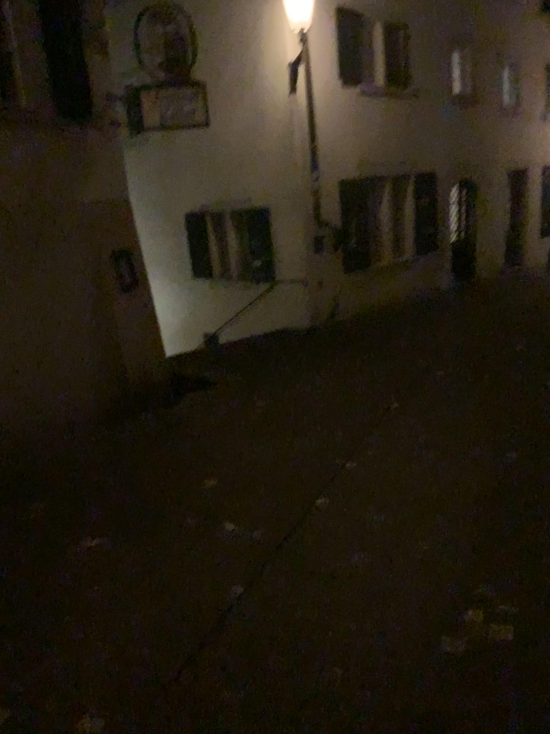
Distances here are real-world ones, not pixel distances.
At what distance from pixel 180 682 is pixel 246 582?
29.6 inches

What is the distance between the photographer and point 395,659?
2.32 m

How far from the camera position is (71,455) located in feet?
16.0

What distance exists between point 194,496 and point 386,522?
1.30 m

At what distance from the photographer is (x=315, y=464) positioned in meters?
4.68

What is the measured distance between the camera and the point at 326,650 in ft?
7.89

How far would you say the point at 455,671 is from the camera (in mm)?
2236

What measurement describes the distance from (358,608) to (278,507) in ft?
4.18

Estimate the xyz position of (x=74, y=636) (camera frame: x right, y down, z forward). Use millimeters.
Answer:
(-839, 1167, 2570)

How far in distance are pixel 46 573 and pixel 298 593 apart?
1.30 metres

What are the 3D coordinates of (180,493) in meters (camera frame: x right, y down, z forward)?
(-0.63, 0.91, 4.14)

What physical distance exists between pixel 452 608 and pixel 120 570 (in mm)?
1633

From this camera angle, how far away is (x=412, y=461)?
458cm

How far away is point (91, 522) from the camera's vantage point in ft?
12.2

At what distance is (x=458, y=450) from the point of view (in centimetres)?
471

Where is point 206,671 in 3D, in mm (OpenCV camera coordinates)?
(-259, 1198, 2346)

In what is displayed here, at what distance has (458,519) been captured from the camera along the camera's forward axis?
3527 millimetres
